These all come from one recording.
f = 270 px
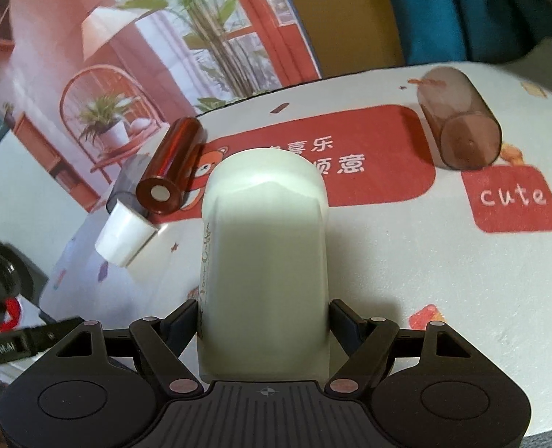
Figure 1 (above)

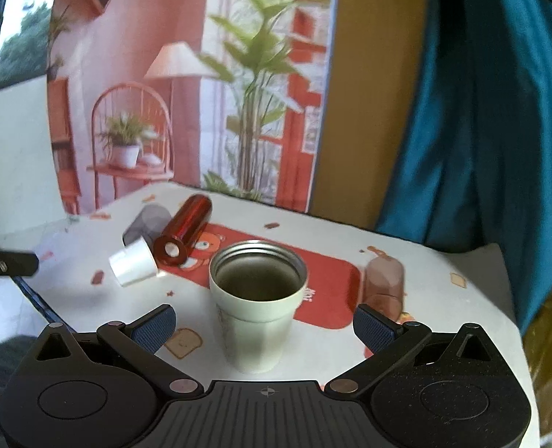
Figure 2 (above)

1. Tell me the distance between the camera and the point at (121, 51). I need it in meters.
Approximately 0.734 metres.
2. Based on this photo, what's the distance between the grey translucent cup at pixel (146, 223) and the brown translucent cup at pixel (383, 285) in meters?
Approximately 0.401 metres.
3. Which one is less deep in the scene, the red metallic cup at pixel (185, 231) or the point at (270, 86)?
The red metallic cup at pixel (185, 231).
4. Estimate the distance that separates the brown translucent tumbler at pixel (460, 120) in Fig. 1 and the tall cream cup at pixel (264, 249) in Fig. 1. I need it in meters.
Approximately 0.180 metres.
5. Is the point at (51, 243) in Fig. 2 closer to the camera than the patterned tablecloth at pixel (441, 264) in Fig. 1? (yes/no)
No.
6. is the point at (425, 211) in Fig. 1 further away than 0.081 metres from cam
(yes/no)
Yes.
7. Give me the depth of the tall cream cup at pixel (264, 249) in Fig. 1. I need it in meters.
Approximately 0.121 metres.
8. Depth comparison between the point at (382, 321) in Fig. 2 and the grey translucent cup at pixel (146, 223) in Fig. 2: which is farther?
The grey translucent cup at pixel (146, 223) in Fig. 2.
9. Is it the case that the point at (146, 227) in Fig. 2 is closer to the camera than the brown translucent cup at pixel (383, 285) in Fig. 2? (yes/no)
No.
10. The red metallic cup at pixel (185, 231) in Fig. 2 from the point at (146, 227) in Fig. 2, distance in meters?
Approximately 0.069 metres.
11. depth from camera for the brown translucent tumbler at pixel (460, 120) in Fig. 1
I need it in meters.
Approximately 0.164 metres.
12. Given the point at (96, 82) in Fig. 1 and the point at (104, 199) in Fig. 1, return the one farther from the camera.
The point at (96, 82) in Fig. 1.
